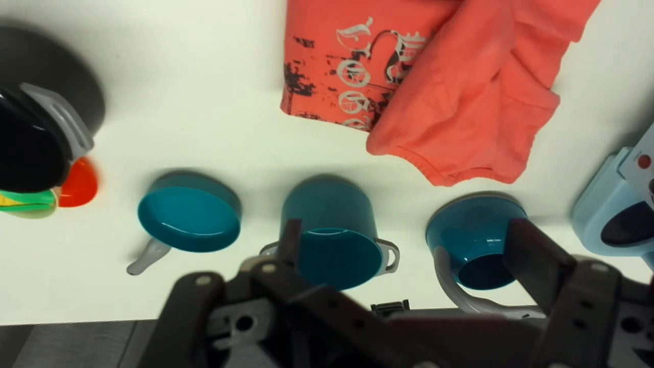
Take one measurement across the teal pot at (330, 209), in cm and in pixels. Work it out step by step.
Real size ≈ 13.7 cm
Edges: (314, 177), (359, 284)
Size in pixels = √((359 - 314)² + (284 - 177)²) = 116 px
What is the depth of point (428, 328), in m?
0.092
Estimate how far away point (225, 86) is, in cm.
34.3
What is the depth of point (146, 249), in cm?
47.9
